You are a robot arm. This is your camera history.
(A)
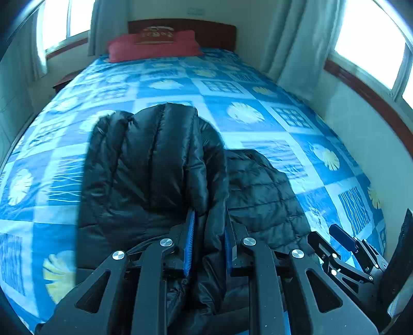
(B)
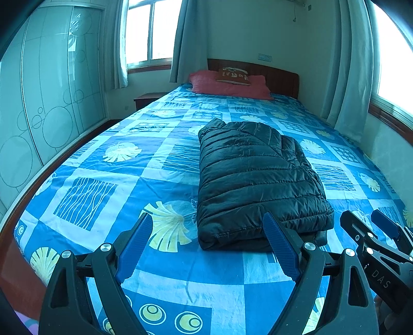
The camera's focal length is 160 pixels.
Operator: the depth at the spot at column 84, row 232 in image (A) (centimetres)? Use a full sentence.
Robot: The depth at the spot at column 84, row 232 in image (A) is 15.1 cm.
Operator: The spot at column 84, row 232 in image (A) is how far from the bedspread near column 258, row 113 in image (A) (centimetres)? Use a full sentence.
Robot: The 3D distance between the bedspread near column 258, row 113 in image (A) and the spot at column 84, row 232 in image (A) comes to 59.3 cm.
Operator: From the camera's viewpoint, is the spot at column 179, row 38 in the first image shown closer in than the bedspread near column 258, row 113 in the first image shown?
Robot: no
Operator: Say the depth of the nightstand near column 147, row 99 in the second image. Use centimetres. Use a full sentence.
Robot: Measured from the camera, the nightstand near column 147, row 99 in the second image is 158.9 cm away.
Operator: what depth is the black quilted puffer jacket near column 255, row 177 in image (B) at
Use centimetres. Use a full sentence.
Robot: The distance between the lens and the black quilted puffer jacket near column 255, row 177 in image (B) is 25.8 cm.
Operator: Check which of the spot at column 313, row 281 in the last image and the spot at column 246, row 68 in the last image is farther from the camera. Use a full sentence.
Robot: Comparing how far the spot at column 313, row 281 in the last image and the spot at column 246, row 68 in the last image are from the camera, the farther is the spot at column 246, row 68 in the last image.
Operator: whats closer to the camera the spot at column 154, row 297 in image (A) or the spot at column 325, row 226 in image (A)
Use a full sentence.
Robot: From the camera's viewpoint, the closer of the spot at column 154, row 297 in image (A) and the spot at column 325, row 226 in image (A) is the spot at column 154, row 297 in image (A).
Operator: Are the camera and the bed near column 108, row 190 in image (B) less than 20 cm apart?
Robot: no
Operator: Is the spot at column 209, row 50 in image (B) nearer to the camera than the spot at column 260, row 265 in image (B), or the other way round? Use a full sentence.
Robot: In the comparison between the spot at column 260, row 265 in image (B) and the spot at column 209, row 50 in image (B), the closer to the camera is the spot at column 260, row 265 in image (B).
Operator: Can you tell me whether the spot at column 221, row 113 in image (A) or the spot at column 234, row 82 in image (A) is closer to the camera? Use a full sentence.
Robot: Between the spot at column 221, row 113 in image (A) and the spot at column 234, row 82 in image (A), the one that comes first in depth is the spot at column 221, row 113 in image (A).
